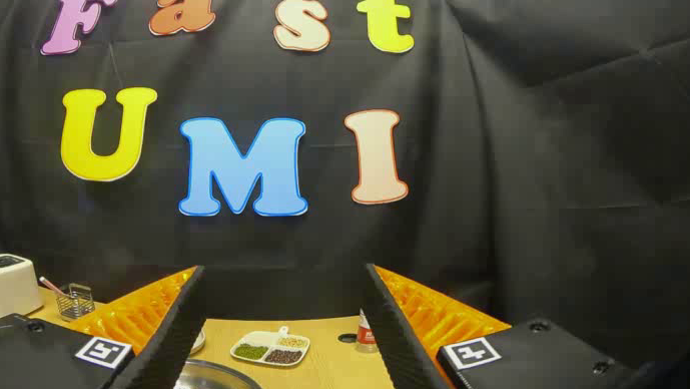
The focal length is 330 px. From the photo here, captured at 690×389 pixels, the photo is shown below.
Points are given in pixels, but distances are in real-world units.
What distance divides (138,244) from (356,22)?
3.633 ft

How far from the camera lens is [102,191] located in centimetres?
73.6

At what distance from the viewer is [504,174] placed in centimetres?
84.4

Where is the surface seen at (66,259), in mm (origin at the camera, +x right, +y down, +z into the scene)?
(-837, 289, 714)

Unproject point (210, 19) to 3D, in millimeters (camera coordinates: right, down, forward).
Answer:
(-445, -666, 869)

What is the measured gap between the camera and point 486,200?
0.920 metres

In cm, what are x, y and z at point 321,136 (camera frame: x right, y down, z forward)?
(-6.5, -18.7, 91.2)

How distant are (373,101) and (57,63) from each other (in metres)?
1.106

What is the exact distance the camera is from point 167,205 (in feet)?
2.605

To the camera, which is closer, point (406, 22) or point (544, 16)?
point (544, 16)

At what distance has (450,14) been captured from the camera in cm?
104.4

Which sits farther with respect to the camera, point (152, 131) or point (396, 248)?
point (396, 248)

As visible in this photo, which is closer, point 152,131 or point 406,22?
point 152,131

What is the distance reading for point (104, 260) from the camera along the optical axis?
29.15 inches

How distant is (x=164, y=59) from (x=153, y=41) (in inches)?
4.15

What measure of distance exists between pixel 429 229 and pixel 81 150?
107.6cm

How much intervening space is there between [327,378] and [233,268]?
44.5cm

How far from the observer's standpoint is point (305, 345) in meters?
0.676

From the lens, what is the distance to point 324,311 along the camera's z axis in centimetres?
89.9

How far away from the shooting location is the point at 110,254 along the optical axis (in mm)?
746

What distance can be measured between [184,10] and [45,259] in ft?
3.617
